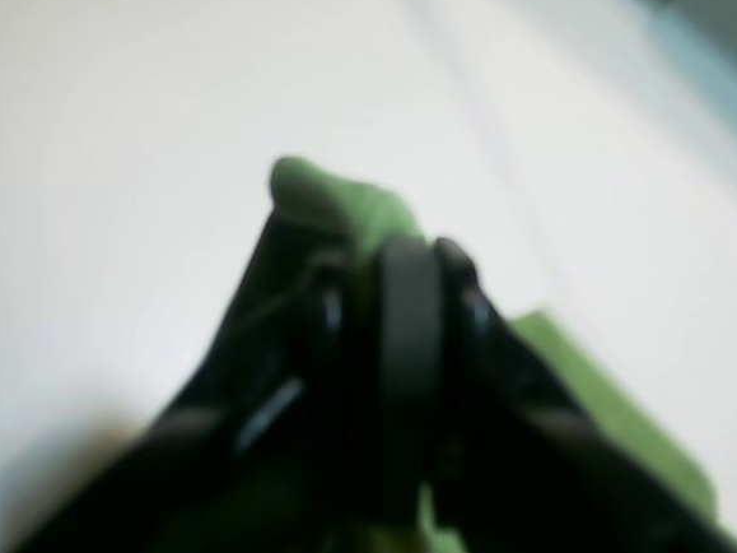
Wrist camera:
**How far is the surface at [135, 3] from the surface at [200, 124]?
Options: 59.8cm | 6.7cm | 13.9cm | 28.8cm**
6.7cm

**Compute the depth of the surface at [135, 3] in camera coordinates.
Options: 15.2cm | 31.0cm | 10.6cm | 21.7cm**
31.0cm

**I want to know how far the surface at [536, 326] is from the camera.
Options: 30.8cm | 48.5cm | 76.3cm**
30.8cm

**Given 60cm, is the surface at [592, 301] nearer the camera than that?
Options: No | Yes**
Yes

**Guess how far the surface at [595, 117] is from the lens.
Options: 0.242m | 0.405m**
0.405m

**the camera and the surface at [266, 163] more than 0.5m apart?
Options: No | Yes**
No

